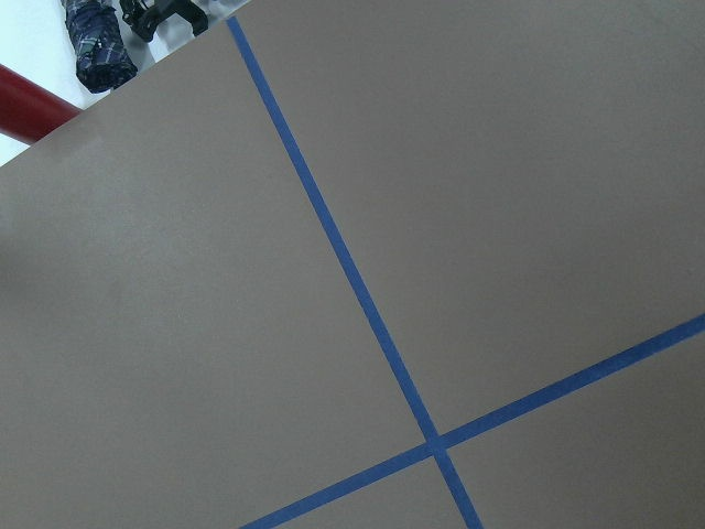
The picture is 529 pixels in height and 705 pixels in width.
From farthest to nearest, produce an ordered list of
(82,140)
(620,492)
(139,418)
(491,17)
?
1. (82,140)
2. (139,418)
3. (491,17)
4. (620,492)

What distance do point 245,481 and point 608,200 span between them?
1.117ft

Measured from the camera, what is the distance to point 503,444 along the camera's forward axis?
0.355m

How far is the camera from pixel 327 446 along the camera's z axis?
38.5 centimetres

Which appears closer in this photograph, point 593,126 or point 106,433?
point 593,126

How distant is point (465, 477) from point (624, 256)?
0.189 m

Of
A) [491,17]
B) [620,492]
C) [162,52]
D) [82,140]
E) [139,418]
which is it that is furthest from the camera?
[162,52]

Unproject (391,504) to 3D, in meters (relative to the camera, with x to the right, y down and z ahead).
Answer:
(0.028, 0.170, 0.369)

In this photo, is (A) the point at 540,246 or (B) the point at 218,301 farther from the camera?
(B) the point at 218,301

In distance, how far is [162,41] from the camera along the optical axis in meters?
0.586

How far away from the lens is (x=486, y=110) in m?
0.388

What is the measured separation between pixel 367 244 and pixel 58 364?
295 mm

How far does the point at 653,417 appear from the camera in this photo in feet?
1.100

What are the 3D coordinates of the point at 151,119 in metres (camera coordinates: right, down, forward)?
(-0.181, -0.133, 0.461)

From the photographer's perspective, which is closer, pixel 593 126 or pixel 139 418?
pixel 593 126

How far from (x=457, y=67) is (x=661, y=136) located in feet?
0.505

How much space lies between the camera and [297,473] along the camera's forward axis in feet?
1.273

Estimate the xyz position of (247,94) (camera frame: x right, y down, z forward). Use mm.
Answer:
(-91, -149, 441)

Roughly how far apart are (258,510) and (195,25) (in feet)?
1.642

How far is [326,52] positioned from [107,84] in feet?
0.952

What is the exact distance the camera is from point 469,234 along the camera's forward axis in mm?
380

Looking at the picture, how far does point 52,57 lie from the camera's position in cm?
61.3

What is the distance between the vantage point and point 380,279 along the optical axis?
15.42 inches
